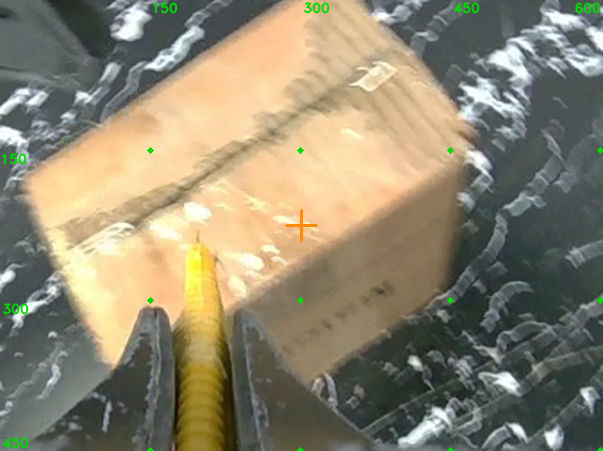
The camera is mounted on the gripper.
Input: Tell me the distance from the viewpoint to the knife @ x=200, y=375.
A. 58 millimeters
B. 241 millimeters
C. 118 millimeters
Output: C.
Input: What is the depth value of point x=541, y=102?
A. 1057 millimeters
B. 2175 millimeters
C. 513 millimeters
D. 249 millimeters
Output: C.
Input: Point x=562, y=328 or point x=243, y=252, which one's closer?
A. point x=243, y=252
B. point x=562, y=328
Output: A.
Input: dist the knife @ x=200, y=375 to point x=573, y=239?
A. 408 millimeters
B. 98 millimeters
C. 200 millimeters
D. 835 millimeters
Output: A.
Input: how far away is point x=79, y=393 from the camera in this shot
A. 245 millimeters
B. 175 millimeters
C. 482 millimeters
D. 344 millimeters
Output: C.
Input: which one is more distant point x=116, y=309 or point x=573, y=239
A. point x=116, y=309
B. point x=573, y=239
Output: B.
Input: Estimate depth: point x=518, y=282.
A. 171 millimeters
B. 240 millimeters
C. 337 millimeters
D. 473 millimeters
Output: D.
